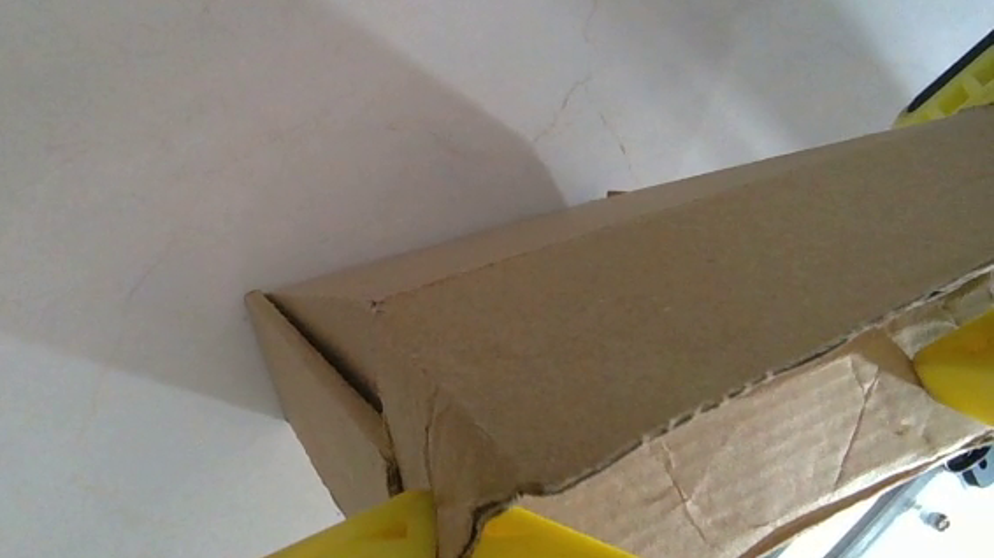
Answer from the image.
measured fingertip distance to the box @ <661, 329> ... 0.041m
